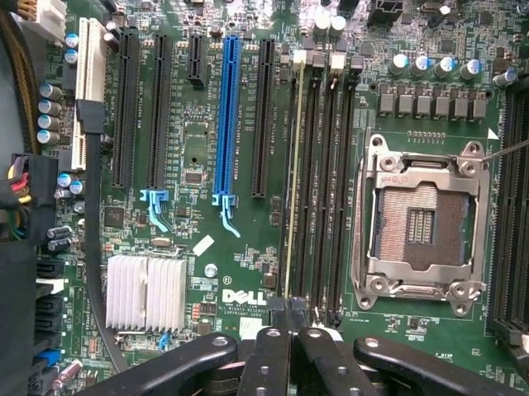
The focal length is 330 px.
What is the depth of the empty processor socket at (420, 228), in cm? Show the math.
Actual size ~ 8.4 cm
Edges: (416, 299), (426, 154)
Size in the image = sqrt((426 - 416)**2 + (299 - 154)**2) = 145 px
Depth = focal length * actual size / size in the image = 330 * 8.4 / 145 = 19.1 cm
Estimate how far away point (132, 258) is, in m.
0.193
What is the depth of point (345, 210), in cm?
19.0
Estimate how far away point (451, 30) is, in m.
0.188
